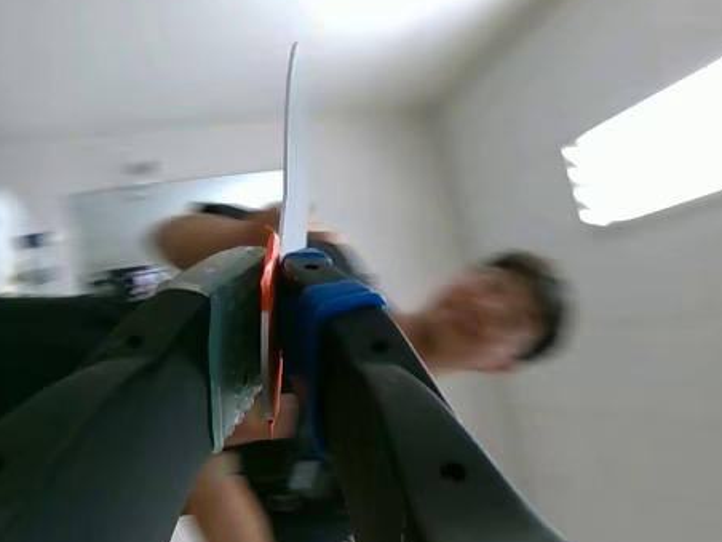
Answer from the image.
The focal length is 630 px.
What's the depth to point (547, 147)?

Looks like 2.11 m.

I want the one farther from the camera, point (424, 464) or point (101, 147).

Point (101, 147) is deeper.

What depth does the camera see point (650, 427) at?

About 1.93 m.

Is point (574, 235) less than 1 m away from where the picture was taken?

no

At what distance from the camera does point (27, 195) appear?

2.15 m.

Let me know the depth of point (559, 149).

2.05 m.

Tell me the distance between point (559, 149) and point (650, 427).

approx 0.91 m

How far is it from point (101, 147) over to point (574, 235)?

Around 1.69 m.

